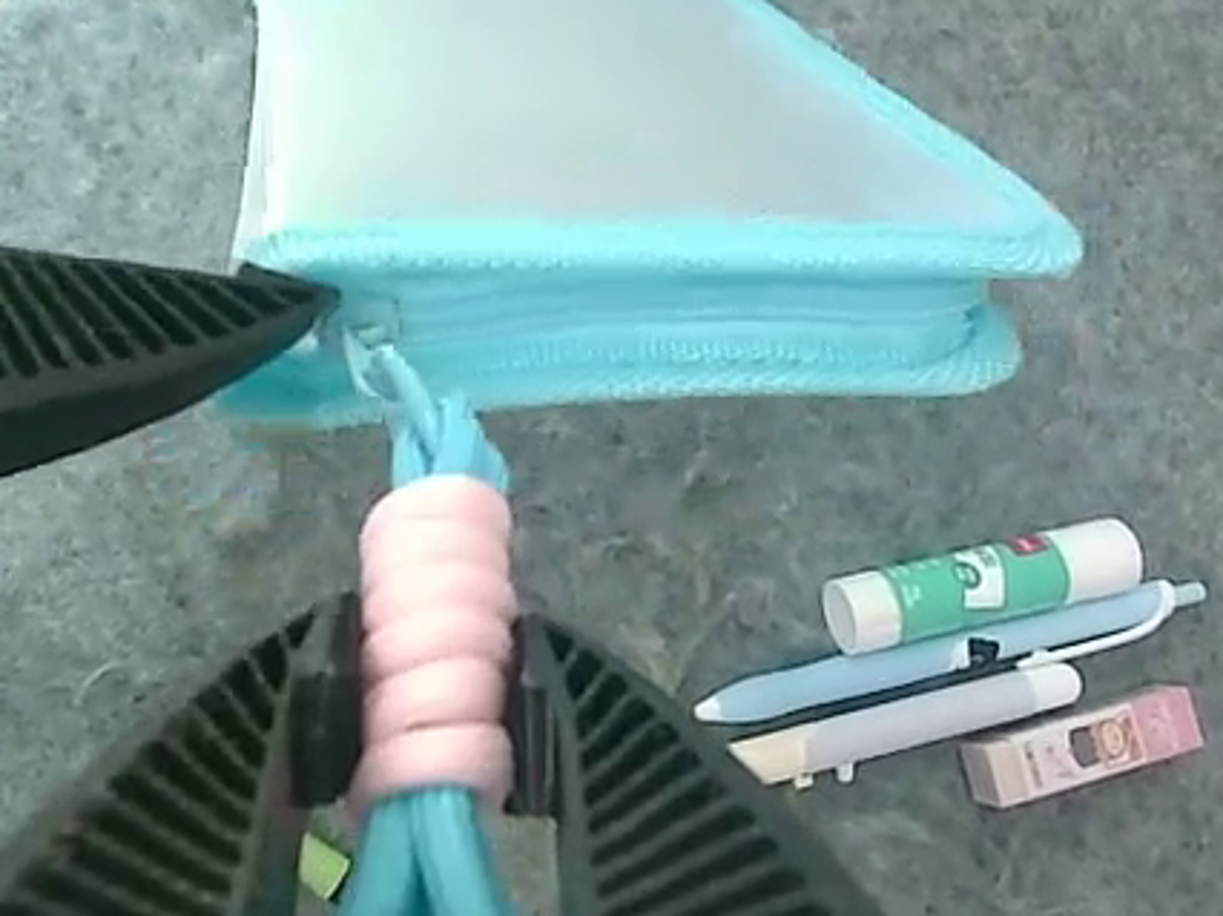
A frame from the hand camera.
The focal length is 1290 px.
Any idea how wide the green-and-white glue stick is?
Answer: Approximately 0.7 inches
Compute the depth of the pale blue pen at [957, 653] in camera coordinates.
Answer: Approximately 13.3 inches
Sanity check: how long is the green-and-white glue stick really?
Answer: Approximately 3.4 inches
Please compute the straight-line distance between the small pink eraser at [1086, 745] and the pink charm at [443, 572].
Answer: Approximately 10.2 inches
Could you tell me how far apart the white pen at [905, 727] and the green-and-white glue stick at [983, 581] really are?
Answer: Approximately 1.7 inches
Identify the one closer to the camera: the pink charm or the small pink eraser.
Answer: The pink charm
